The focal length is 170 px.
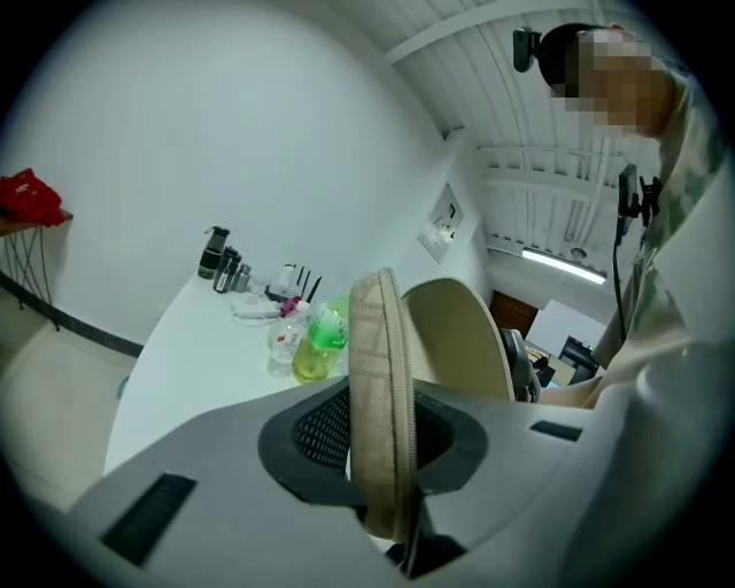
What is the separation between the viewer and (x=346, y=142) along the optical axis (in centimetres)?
90.0

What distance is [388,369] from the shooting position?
87 mm

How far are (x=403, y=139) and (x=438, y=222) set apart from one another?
2.429 feet

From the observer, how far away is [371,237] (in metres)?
1.29

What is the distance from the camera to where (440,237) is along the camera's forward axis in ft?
4.77

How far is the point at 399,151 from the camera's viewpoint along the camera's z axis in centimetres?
111.7

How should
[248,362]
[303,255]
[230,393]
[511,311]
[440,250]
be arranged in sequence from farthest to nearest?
[511,311] → [440,250] → [303,255] → [248,362] → [230,393]

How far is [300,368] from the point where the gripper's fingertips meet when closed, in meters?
0.43

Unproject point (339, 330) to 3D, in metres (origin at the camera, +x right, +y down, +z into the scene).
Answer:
(-0.074, 0.100, 0.444)

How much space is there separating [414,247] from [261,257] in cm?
107.6

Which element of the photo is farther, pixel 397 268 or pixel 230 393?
pixel 397 268

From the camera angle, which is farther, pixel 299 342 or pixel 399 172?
pixel 399 172

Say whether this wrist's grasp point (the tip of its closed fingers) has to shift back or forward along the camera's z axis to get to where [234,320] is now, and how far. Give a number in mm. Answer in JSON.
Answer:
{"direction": "forward", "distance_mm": 426}

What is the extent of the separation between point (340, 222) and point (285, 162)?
0.50 metres

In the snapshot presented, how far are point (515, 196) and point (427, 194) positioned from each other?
1.48 metres

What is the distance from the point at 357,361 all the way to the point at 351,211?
1.19m

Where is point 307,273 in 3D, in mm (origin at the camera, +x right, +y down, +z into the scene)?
(-403, -123, 1117)

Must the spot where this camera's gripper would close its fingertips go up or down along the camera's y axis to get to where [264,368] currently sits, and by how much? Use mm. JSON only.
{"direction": "down", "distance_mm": 165}

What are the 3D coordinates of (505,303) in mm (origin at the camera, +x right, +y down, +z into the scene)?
(3887, 326, 4114)

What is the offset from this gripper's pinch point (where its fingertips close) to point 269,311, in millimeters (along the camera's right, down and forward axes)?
(-429, 31, 573)

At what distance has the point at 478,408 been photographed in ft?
0.20

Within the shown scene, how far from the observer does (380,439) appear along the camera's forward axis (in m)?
0.07

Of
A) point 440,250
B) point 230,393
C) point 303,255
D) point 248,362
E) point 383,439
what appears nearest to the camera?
point 383,439

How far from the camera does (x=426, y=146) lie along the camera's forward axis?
123.6 centimetres

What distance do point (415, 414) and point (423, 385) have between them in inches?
0.82

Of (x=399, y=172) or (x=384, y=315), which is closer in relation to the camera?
(x=384, y=315)

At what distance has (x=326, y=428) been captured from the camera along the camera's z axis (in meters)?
0.07
